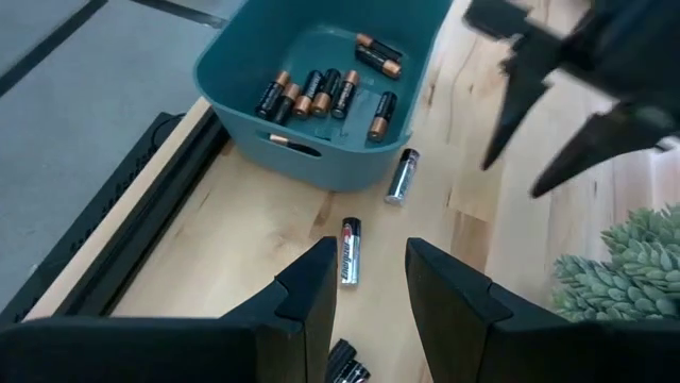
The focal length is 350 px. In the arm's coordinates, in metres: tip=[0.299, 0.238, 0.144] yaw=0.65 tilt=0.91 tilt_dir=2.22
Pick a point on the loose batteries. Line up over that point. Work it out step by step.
Loose batteries: at (350, 252)
Where the gripper would land: (361, 334)
Error right in the picture ≈ -0.006 m
Error up in the picture ≈ 0.051 m
Picture right, in the arm's axes = (cos(yaw), sin(yaw)) = (cos(0.65), sin(0.65)) = (0.796, 0.605)
Picture up, in the arm's axes = (-sin(yaw), cos(yaw)) = (-0.605, 0.796)
Move = error right · picture right + error up · picture up = -0.006 · (0.796, 0.605) + 0.051 · (-0.605, 0.796) = (-0.036, 0.037) m
New position = tip + move = (0.299, 0.238) + (-0.036, 0.037) = (0.263, 0.275) m
Distance to move = √((-0.036)² + 0.037²) = 0.052 m
Lined up already (within 0.02 m)? 0.052 ≥ 0.02, so no
